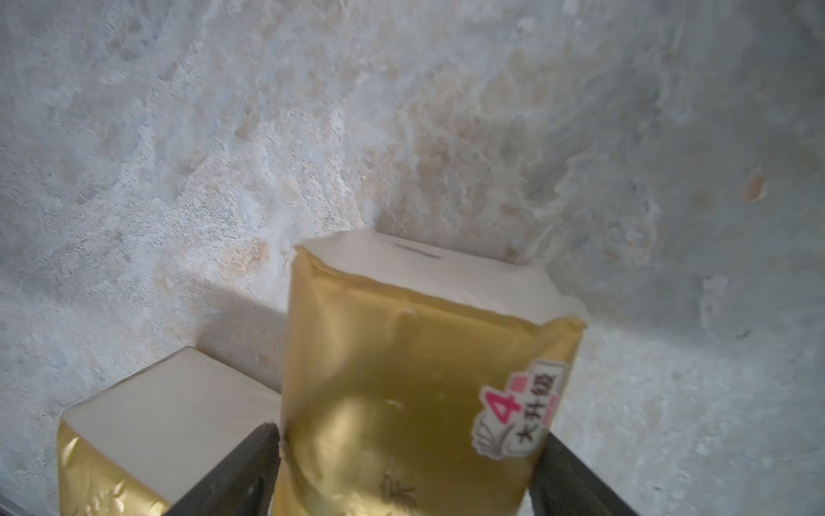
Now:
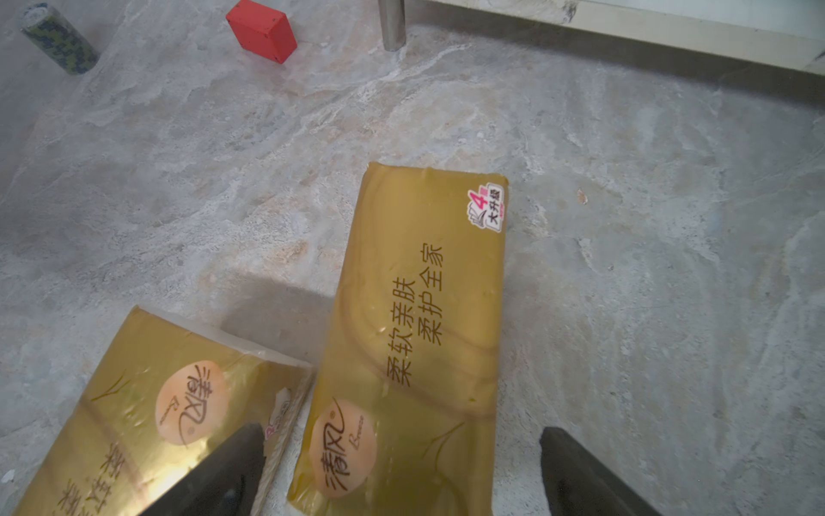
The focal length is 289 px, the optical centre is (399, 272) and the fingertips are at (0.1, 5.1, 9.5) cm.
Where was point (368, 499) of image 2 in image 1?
out of view
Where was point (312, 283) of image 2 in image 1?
[281, 302]
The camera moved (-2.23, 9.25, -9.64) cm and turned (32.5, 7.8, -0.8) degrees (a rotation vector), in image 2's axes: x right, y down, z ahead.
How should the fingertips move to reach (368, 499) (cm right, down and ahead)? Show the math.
In image 1: out of view, so can't triangulate
Depth ≈ 10.5 cm
Right of the camera ≈ -1.1 cm
Down from the camera ≈ 7.7 cm
From the fingertips = (right, down, depth) - fingertips = (-1.1, 7.7, 10.5) - (0.1, 5.1, 9.5) = (-1.2, 2.6, 1.0) cm
Is that point where the fingertips would close? no
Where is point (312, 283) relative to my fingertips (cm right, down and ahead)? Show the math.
In image 1: (281, 302)
Lens distortion: small
Without the rotation = (281, 302) rotated by (-32.5, -7.8, 0.8) degrees = (187, 511)
Parallax in y = 511 - 283 = 228 px
Pixels from centre = 511 - 272 = 239 px
Depth = (focal length · move down - pixels from centre · move ahead) / parallax = (289 · 9.25 - 239 · (-9.64)) / 228 = (2673.25 - (-2303.96)) / 228 = 4977.21 / 228 = 21.8 cm
Right of the camera = (x - centre x) · depth / focal length = (312 - 399) · 21.8 / 289 = -6.6 cm
Down from the camera = (y - centre y) · depth / focal length = (283 - 272) · 21.8 / 289 = 0.8 cm
From the fingertips = (right, down, depth) - fingertips = (-6.6, 0.8, 21.8) - (0.1, 5.1, 9.5) = (-6.7, -4.3, 12.3) cm
Is that point where the fingertips would close? no
